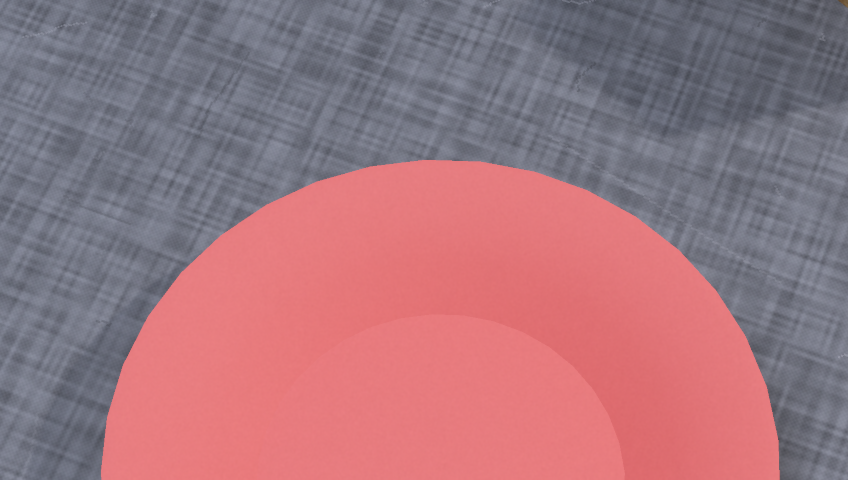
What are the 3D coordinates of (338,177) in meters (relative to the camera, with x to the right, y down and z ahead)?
(-0.019, -0.014, 0.527)

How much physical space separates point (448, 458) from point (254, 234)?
0.066 meters

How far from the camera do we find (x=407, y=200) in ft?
1.730

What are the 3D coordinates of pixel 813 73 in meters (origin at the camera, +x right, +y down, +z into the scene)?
(0.093, -0.040, 0.560)

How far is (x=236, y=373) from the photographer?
0.515 m

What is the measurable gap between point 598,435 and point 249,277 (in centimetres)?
8.4

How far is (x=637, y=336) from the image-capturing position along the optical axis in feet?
1.695

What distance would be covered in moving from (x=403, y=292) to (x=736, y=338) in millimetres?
75

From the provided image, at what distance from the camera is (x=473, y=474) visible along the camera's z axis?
1.674 ft

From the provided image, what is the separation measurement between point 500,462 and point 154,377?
77 mm

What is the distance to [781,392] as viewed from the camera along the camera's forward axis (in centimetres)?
52.2

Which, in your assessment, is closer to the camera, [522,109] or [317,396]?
[317,396]

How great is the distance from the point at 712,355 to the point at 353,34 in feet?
0.404

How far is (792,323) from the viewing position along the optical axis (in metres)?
0.530

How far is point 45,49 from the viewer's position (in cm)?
56.5

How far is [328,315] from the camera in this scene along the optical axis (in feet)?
1.720

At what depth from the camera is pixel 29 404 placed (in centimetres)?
52.3

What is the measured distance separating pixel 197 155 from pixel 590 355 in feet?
0.347

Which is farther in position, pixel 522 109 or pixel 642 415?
pixel 522 109

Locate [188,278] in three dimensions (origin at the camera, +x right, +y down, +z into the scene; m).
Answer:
(-0.052, 0.008, 0.516)
